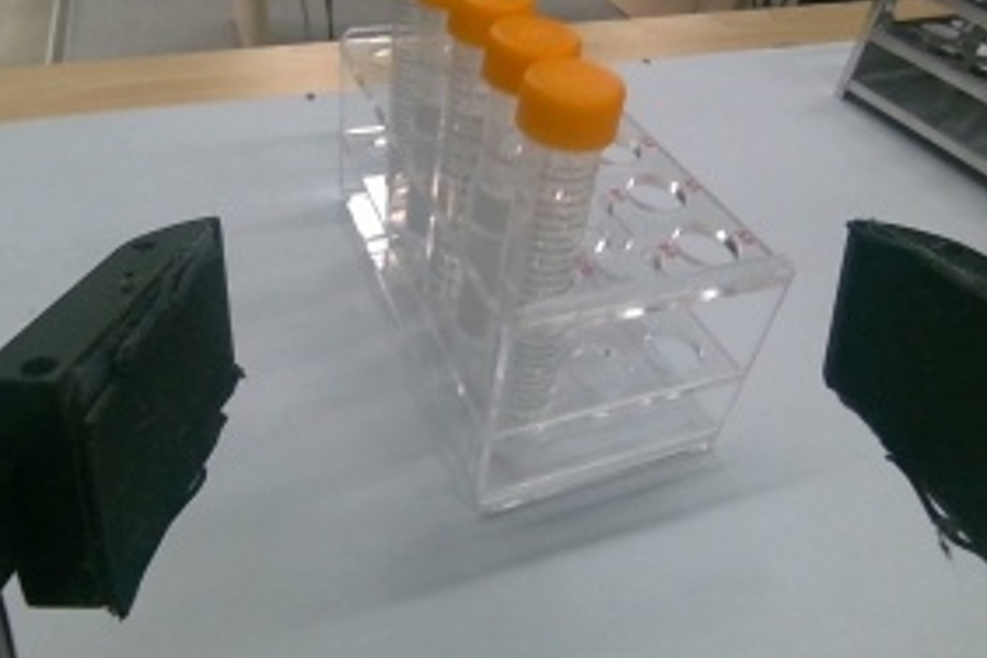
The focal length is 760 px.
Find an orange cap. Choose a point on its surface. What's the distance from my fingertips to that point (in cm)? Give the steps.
Where the fingertips would meet: at (517, 261), depth ≈ 11.2 cm
Orange cap: at (572, 96), depth ≈ 14.6 cm
Forward = object depth - fingertip depth = 14.6 - 11.2 = 3.4 cm
Right of the fingertips ≈ 1.3 cm
Down from the fingertips ≈ -3.1 cm
Straight-line distance = √(forward² + right² + down²) = √(3.4² + 1.3² + (-3.1)²) = 4.8 cm
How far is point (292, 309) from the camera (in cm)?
26.6
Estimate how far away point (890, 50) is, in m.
0.41
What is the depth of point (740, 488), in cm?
22.4
